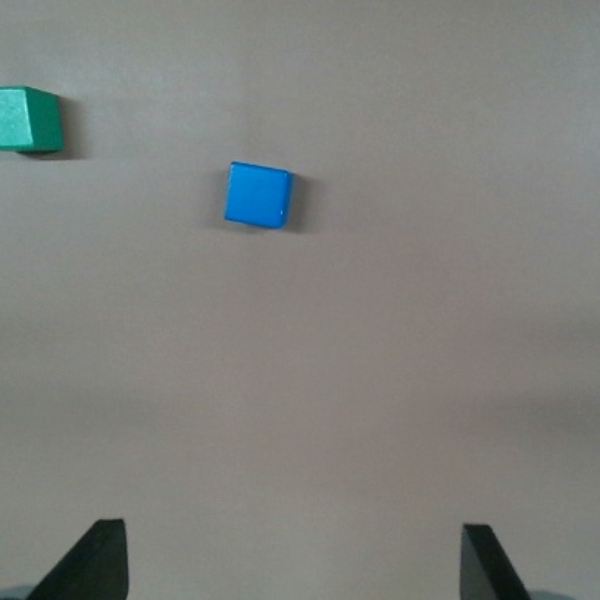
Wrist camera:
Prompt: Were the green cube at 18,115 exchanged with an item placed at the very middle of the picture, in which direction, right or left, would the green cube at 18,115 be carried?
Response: right

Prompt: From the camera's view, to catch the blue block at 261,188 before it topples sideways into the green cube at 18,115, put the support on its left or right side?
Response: left

